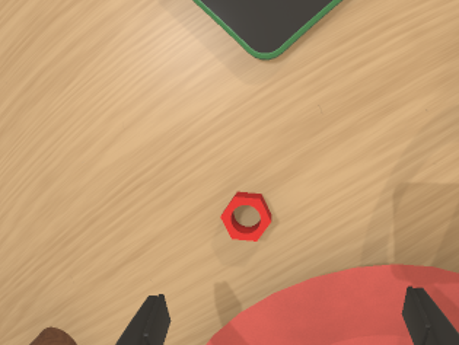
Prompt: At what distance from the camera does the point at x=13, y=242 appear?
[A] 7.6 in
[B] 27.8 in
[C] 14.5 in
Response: [A]

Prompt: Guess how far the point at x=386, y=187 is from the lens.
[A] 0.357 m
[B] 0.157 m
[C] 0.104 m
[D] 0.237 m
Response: [B]

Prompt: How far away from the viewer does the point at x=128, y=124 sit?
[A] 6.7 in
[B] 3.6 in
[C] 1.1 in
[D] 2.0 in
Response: [A]

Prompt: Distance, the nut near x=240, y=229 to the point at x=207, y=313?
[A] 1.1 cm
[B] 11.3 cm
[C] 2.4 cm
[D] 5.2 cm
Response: [D]

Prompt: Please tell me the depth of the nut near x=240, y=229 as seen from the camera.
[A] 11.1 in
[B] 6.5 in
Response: [B]

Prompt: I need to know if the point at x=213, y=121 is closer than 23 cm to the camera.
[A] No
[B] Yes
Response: [B]

